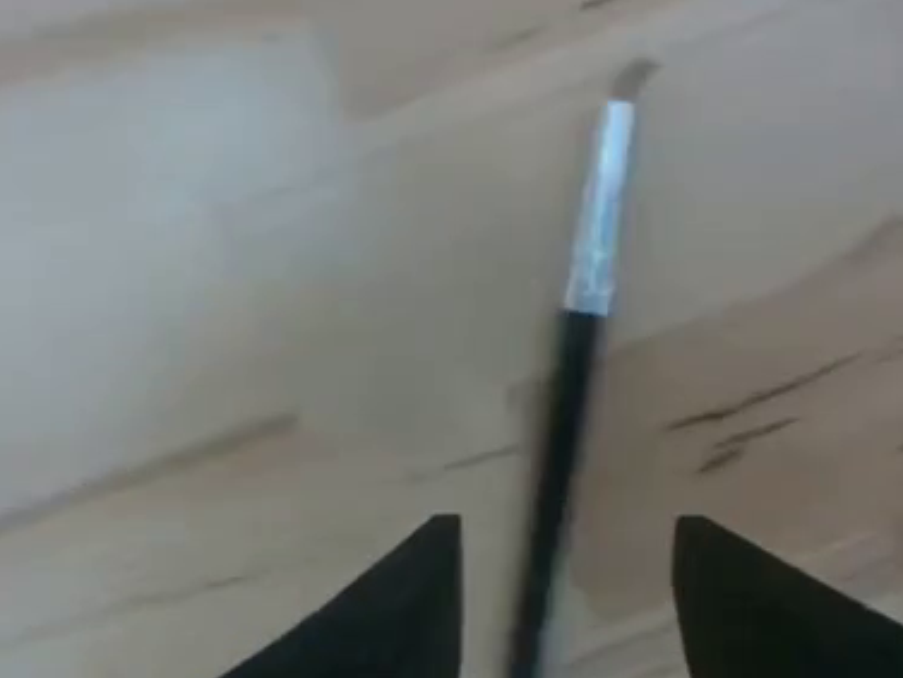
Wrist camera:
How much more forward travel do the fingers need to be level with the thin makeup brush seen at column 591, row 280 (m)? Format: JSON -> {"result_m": 0.019}
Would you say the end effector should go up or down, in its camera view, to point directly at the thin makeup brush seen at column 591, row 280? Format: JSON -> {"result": "up"}
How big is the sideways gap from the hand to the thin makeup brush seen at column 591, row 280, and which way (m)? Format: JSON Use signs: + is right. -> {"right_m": 0.004}
